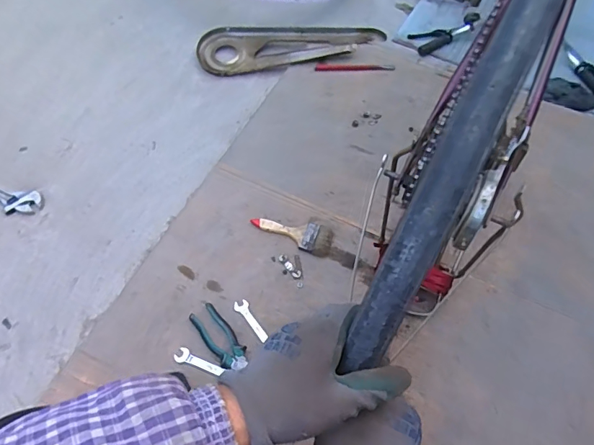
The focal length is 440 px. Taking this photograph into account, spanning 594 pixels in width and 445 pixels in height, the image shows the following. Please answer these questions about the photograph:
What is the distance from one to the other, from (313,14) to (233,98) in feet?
1.35

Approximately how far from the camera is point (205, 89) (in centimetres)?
125.6

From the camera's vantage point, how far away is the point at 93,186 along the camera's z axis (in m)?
1.06

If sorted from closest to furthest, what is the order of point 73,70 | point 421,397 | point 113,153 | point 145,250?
point 421,397
point 145,250
point 113,153
point 73,70

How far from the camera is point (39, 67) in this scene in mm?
1296

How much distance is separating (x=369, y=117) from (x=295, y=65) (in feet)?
0.94

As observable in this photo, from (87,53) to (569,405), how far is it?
1507mm

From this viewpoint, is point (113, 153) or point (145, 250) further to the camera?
point (113, 153)

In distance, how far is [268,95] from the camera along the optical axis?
1.25 meters

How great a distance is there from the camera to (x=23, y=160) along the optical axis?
111.0cm

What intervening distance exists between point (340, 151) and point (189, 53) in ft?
1.89

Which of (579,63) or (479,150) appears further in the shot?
(579,63)

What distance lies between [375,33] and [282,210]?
2.308 ft

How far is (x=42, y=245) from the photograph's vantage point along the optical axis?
0.98 m

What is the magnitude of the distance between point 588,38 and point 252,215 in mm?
1295

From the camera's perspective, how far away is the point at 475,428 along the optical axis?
80.0cm

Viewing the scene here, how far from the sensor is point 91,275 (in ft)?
3.12

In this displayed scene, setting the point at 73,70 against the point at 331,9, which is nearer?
the point at 73,70

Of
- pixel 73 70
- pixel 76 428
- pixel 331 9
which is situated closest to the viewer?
pixel 76 428

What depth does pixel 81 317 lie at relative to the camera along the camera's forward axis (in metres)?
0.90

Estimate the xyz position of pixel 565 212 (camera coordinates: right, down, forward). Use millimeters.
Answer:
(621, -22, 1020)

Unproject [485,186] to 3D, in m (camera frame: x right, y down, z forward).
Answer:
(0.232, -0.045, 0.542)

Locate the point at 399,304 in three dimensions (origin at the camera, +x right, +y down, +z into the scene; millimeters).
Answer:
(73, 59, 315)
